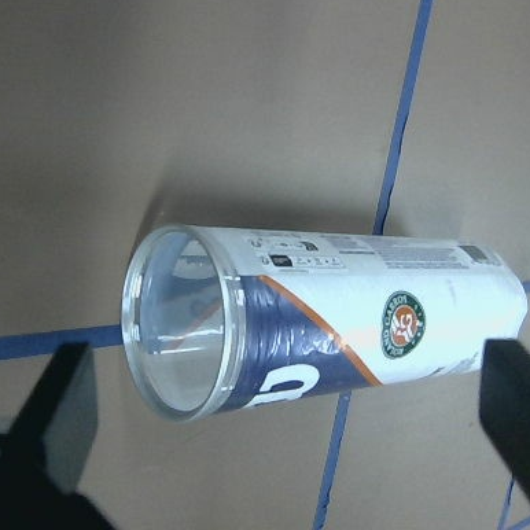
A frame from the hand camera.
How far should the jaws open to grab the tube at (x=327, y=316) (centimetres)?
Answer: About 6.7 cm
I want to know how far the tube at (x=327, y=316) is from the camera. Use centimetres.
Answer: About 24.9 cm
